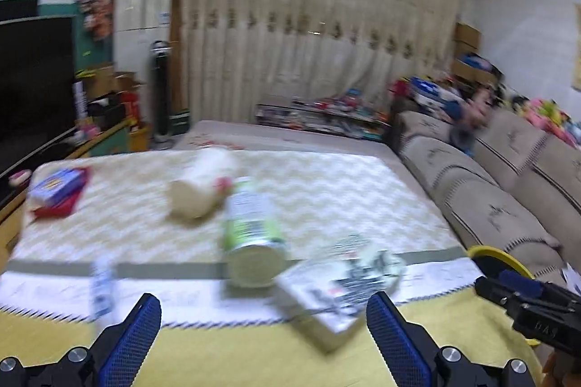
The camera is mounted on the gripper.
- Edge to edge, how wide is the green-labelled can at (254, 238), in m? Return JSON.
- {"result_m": 0.05}
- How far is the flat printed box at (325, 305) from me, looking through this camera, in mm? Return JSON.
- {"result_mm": 201}
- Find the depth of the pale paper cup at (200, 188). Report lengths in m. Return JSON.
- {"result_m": 0.29}
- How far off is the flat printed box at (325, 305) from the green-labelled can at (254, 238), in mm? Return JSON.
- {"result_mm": 77}
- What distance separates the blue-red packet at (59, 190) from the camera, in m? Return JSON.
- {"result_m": 0.30}
